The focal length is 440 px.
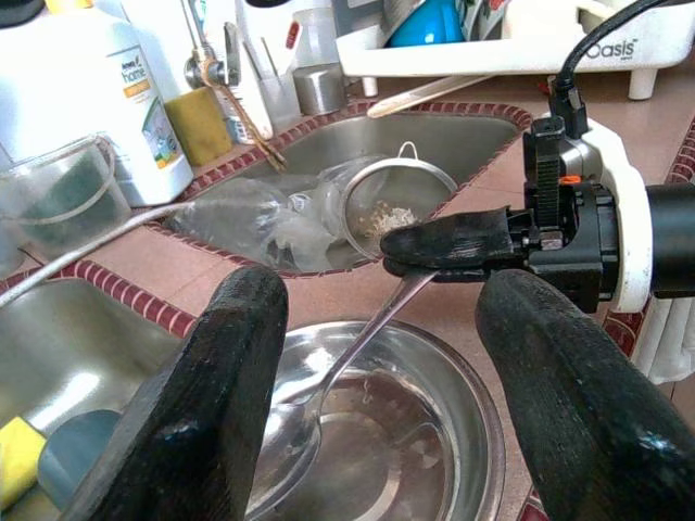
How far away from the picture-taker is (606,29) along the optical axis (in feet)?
0.647

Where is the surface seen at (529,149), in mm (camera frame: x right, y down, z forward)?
(78, -47, 192)

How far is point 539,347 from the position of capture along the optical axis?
7.7 centimetres

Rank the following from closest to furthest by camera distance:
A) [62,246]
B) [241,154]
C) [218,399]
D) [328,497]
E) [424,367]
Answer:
[218,399], [328,497], [424,367], [62,246], [241,154]

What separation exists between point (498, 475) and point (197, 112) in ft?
1.882

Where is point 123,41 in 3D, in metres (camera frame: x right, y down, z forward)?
(-0.238, -0.225, 0.459)

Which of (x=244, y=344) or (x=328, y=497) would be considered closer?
(x=244, y=344)

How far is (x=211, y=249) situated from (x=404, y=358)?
245mm

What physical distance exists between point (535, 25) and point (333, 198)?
347mm

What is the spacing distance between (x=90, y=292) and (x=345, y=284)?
10.52 inches

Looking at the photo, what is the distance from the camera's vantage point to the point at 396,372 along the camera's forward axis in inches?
9.39

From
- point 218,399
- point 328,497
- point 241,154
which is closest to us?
point 218,399

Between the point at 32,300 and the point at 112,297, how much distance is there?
0.349 feet

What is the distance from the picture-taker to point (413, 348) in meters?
0.234

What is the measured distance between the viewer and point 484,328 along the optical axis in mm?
104

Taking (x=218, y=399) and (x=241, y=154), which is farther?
(x=241, y=154)

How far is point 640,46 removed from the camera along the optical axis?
0.454m

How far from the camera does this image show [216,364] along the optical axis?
6.6 centimetres

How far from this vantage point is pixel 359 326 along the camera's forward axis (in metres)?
0.253

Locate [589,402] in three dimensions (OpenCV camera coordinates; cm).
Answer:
(3.4, 2.1, 6.3)

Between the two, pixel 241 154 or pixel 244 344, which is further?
pixel 241 154

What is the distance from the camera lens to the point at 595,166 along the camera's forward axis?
8.40 inches

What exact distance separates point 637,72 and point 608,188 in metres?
0.388
